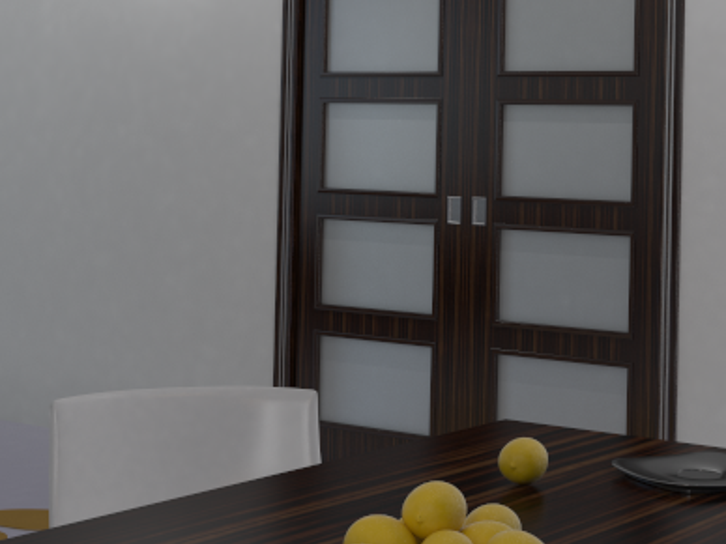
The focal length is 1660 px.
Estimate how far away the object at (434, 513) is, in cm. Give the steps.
Opposite edges: (402, 510), (467, 510)
Physical span ≈ 7.5 cm
Span in pixels = 467 - 402 = 65 px
Distance = focal length · physical span / span in pixels = 1660 · 7.5 / 65 = 191.5 cm
